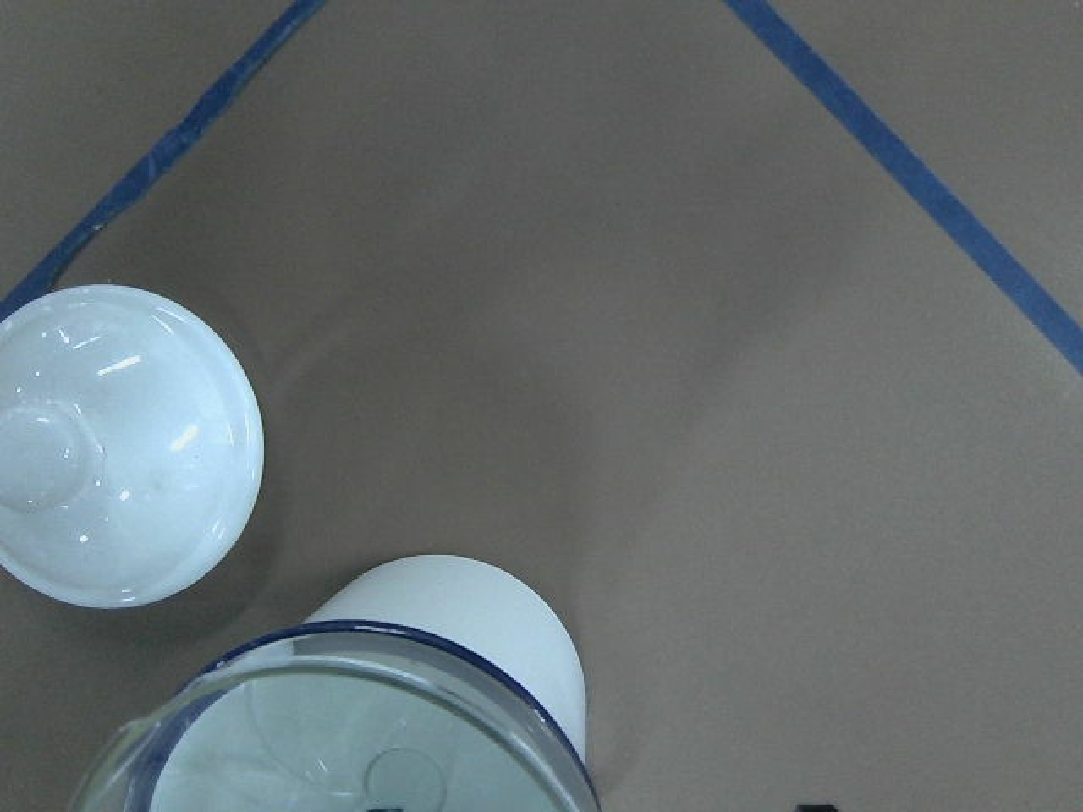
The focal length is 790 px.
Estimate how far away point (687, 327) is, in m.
0.256
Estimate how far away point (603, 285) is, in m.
0.257
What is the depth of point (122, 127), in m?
0.266
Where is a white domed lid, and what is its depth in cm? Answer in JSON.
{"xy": [132, 430], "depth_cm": 24.6}
